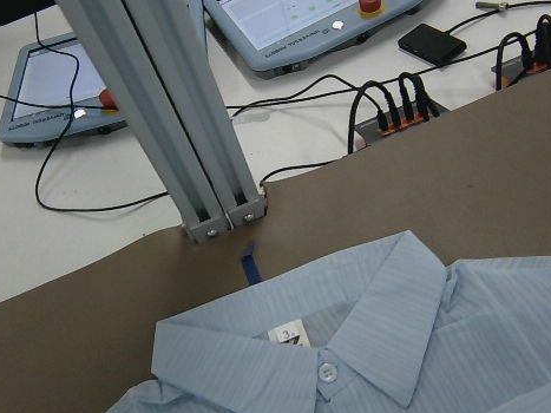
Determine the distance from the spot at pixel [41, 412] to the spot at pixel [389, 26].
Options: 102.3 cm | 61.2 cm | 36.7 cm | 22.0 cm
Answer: 61.2 cm
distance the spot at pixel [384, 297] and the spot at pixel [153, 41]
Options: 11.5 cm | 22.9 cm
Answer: 22.9 cm
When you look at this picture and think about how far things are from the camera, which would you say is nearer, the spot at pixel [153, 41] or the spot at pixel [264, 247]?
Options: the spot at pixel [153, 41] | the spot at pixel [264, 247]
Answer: the spot at pixel [153, 41]
